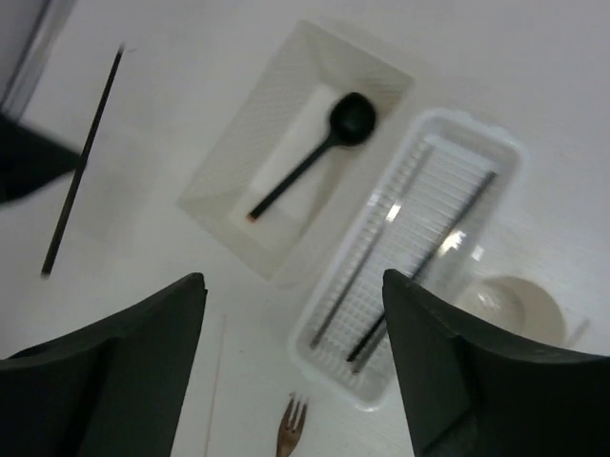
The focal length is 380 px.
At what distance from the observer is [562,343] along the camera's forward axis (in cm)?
25.8

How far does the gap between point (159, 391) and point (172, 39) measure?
502 mm

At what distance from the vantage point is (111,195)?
48.4cm

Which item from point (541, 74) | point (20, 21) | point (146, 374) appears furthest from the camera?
point (20, 21)

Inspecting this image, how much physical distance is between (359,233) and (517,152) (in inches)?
6.00

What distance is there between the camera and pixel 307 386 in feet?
1.26

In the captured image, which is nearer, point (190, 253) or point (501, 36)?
point (501, 36)

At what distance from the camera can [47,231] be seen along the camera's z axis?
50.9cm

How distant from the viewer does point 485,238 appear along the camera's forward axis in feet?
1.15

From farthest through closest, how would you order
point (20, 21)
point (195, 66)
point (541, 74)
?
1. point (20, 21)
2. point (195, 66)
3. point (541, 74)

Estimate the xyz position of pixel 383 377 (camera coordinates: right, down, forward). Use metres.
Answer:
(0.073, 0.140, 0.358)

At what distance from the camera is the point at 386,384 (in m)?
0.35

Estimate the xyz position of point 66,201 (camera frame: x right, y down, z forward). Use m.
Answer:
(-0.321, -0.040, 0.497)

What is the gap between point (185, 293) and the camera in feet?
0.41

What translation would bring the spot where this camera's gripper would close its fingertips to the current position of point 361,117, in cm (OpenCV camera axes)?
(5.6, -12.4, 19.8)

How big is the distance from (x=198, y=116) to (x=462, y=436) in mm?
456

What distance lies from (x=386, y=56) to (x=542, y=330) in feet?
1.00

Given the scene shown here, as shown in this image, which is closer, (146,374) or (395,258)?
(146,374)

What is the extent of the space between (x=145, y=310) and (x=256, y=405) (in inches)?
13.26

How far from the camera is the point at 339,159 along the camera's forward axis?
0.40m

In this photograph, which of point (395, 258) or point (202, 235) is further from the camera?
point (202, 235)

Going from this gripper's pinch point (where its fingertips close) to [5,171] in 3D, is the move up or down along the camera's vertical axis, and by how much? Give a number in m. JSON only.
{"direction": "up", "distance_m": 0.062}

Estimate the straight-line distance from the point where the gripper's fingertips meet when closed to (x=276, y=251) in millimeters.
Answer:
258

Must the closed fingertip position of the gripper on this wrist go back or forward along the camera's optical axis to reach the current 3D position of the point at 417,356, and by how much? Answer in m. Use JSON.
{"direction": "back", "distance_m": 0.045}

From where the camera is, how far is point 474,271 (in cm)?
34.7

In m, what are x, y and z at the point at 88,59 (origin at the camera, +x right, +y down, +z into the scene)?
(-0.308, -0.242, 0.525)

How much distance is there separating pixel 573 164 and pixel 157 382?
383 millimetres
